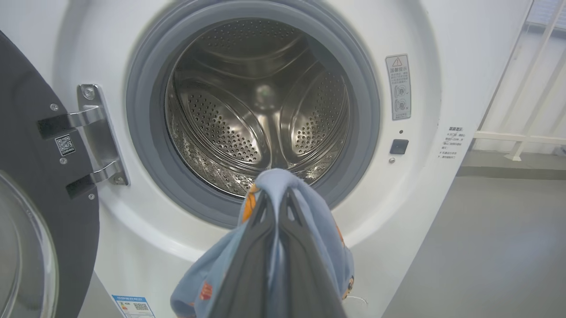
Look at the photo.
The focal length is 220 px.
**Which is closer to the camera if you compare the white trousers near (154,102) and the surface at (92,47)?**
I can't see the white trousers here.

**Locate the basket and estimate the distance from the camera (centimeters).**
This photo doesn't show any basket.

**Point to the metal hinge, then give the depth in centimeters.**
(95,133), 26.6 centimetres

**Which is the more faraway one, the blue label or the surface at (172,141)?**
The blue label

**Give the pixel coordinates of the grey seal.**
(146,146)

